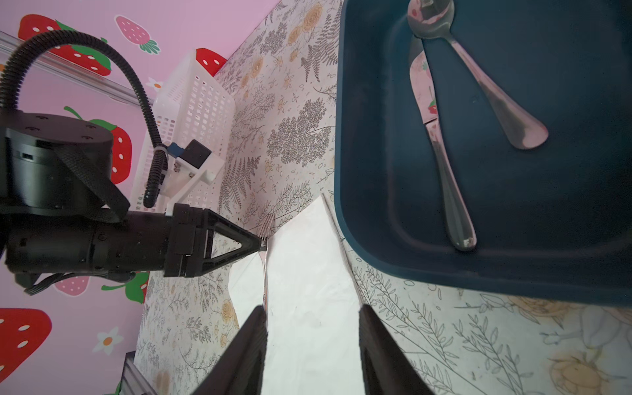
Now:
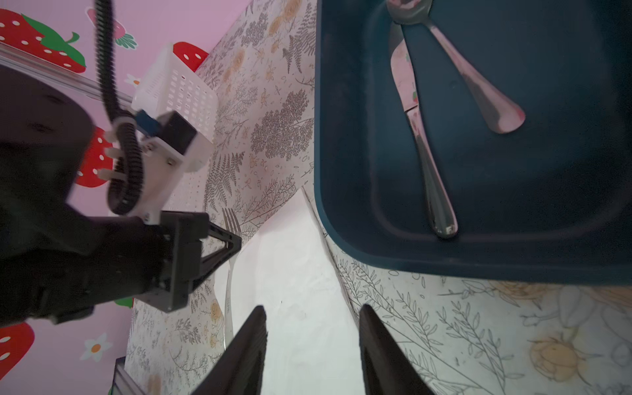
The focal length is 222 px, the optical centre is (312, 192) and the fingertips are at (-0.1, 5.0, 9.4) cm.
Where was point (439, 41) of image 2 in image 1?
[460, 55]
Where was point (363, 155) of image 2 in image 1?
[381, 166]
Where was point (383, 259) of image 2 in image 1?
[398, 268]
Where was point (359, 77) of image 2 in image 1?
[378, 88]
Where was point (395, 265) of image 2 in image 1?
[411, 275]
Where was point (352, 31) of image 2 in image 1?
[372, 44]
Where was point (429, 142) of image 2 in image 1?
[447, 154]
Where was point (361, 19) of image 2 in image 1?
[382, 32]
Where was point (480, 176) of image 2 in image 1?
[500, 190]
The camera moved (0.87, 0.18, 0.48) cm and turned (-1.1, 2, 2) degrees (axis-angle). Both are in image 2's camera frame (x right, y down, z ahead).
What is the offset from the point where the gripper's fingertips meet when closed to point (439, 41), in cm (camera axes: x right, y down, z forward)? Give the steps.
Same point in image 1: (460, 55)
Lens distortion: small
With the camera's turn undone = (460, 55) rotated by (1.1, -2, -2) degrees = (446, 47)
Shift in x = 446 - 439 = 7 px, too small to triangulate
Depth by eye ≈ 17.6 cm
Right of the camera ≈ 10.1 cm
Down from the camera ≈ -11.3 cm
From the fingertips = (right, down, depth) - fingertips = (10.1, -11.3, 17.6) - (-0.1, 5.0, 9.4) = (10.2, -16.3, 8.2) cm
Is that point where the fingertips would close? no
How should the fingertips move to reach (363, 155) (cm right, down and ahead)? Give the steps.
Same point in image 1: (381, 166)
Lens distortion: small
With the camera's turn undone = (381, 166) rotated by (1.1, -2, -2) degrees = (372, 160)
Shift in x = 372 - 363 = 9 px, too small to triangulate
Depth by eye ≈ 19.6 cm
Right of the camera ≈ 4.5 cm
Down from the camera ≈ -3.0 cm
From the fingertips = (right, down, depth) - fingertips = (4.5, -3.0, 19.6) - (-0.1, 5.0, 9.4) = (4.6, -8.0, 10.2) cm
Is that point where the fingertips would close? no
